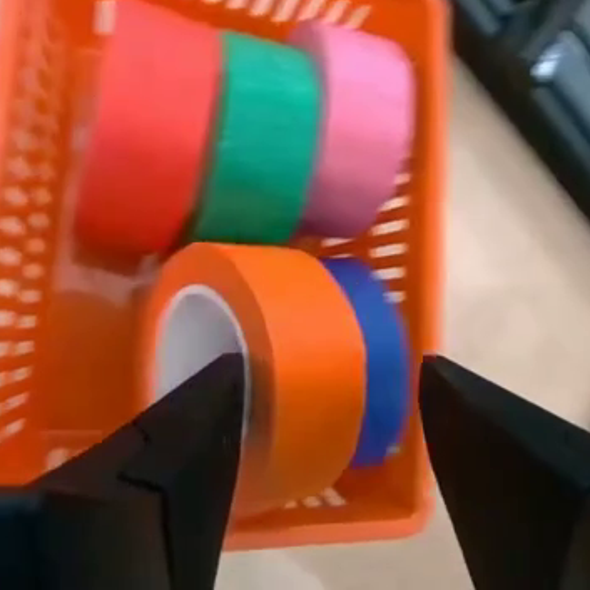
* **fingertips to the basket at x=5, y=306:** left 2.9 inches / up 0.3 inches / forward 0.7 inches
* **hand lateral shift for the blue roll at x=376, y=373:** right 0.4 inches
